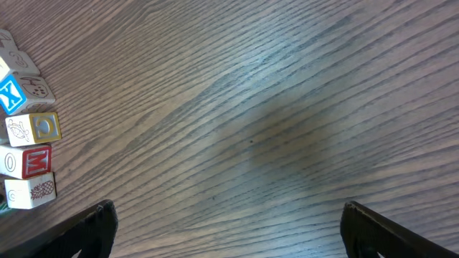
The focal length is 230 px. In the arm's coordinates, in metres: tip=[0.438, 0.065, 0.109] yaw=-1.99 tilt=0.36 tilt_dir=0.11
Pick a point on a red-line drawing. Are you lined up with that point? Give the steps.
Red-line drawing: pixel (44, 189)
Going straight down, the gripper lands at: (252, 152)
Error right in the image ≈ -0.221 m
Error up in the image ≈ -0.050 m
Image right, in the arm's axes = (cos(yaw), sin(yaw)) = (cos(-1.99), sin(-1.99)) = (-0.407, -0.913)
Image up, in the arm's axes = (-sin(yaw), cos(yaw)) = (0.913, -0.407)
Move = error right · image right + error up · image up = -0.221 · (-0.407, -0.913) + (-0.050) · (0.913, -0.407) = (0.044, 0.222) m
Goal = tip + move = (0.438, 0.065) + (0.044, 0.222) = (0.482, 0.287) m
Distance to move = √(0.044² + 0.222²) = 0.226 m
Lined up (within 0.02 m)? 0.226 ≥ 0.02, so no
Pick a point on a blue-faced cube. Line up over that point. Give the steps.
Blue-faced cube: pixel (26, 93)
Going straight down, the gripper lands at: (252, 152)
Error right in the image ≈ -0.215 m
Error up in the image ≈ 0.052 m
Image right, in the arm's axes = (cos(yaw), sin(yaw)) = (cos(-1.99), sin(-1.99)) = (-0.407, -0.913)
Image up, in the arm's axes = (-sin(yaw), cos(yaw)) = (0.913, -0.407)
Move = error right · image right + error up · image up = -0.215 · (-0.407, -0.913) + 0.052 · (0.913, -0.407) = (0.135, 0.175) m
Goal = tip + move = (0.438, 0.065) + (0.135, 0.175) = (0.573, 0.240) m
Distance to move = √(0.135² + 0.175²) = 0.221 m
Lined up already (within 0.02 m)? 0.221 ≥ 0.02, so no
